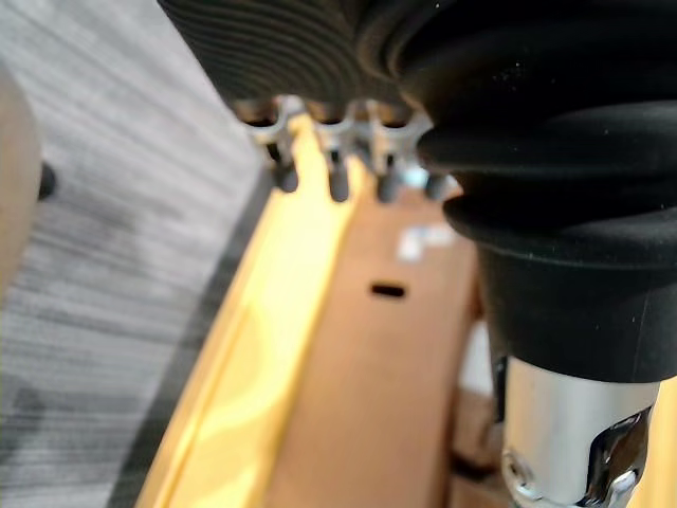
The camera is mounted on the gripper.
What distance separates pixel 288,55 from the camera?
A. 4.5 cm
B. 7.3 cm
B
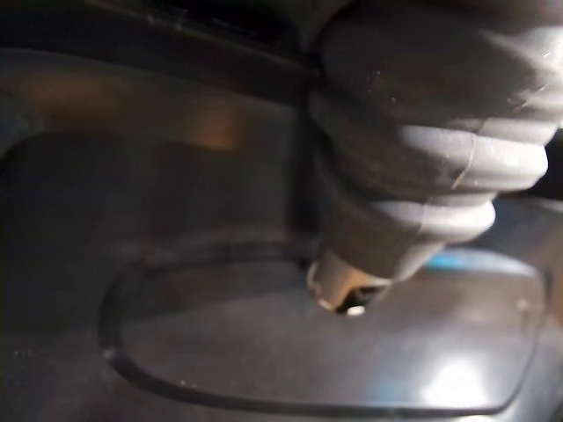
What distance separates pixel 470,26 from the camera?
A. 2.7 cm
B. 5.4 cm
B
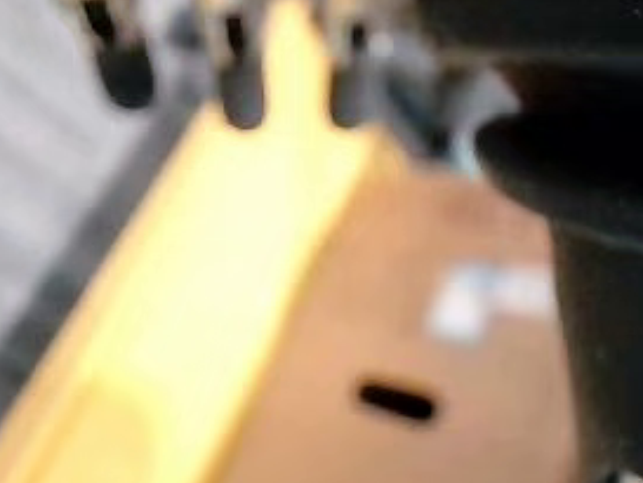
What distance separates pixel 3,373 from the camera?
A. 114.3 cm
B. 61.7 cm
C. 211.7 cm
D. 33.3 cm
B
